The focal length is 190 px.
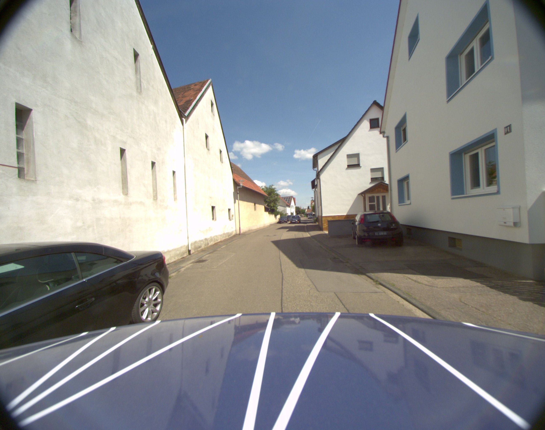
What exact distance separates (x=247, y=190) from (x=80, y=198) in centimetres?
1773

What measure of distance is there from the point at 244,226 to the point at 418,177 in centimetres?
1498

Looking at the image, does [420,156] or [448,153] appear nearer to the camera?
[448,153]

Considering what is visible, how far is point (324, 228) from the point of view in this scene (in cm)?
1638

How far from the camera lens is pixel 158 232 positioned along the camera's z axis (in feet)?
21.2

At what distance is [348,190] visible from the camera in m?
15.9

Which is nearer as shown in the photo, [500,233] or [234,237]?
[500,233]

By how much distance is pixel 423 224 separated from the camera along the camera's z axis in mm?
7599

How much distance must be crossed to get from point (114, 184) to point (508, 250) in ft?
30.2

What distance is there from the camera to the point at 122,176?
5143 mm

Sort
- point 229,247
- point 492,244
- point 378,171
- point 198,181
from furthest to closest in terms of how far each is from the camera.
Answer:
point 378,171 → point 229,247 → point 198,181 → point 492,244

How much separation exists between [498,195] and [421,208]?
382cm

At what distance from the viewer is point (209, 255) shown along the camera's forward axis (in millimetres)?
9169

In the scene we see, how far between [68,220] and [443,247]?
33.3 feet

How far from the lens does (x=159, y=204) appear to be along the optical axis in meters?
6.62

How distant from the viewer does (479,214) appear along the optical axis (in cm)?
463

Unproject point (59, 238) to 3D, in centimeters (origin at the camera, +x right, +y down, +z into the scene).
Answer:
(-402, 40, 360)

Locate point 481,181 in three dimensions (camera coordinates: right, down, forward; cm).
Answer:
(545, -93, 502)

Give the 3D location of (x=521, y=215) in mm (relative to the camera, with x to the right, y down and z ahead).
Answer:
(4663, -31, 3604)

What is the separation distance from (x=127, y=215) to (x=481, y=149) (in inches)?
373

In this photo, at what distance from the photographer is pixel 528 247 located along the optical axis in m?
3.49

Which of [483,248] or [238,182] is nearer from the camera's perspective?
[483,248]

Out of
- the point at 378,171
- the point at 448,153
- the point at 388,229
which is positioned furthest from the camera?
the point at 378,171
